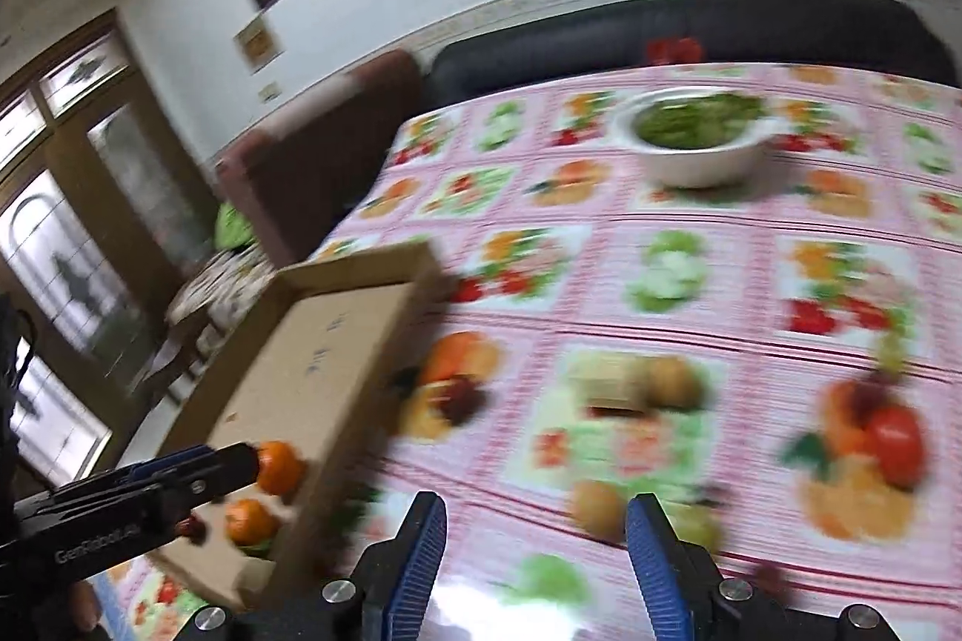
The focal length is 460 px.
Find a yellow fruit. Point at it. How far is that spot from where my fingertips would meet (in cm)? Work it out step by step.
Where the fingertips would meet: at (537, 511), depth ≈ 12.9 cm
Yellow fruit: at (596, 506), depth ≈ 18.4 cm
Forward = object depth - fingertip depth = 18.4 - 12.9 = 5.5 cm
Right of the fingertips ≈ 2.5 cm
Down from the fingertips ≈ 1.4 cm
Distance = √(forward² + right² + down²) = √(5.5² + 2.5² + 1.4²) = 6.2 cm
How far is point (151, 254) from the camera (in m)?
2.18
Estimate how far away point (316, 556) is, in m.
0.22
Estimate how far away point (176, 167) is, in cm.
218.3
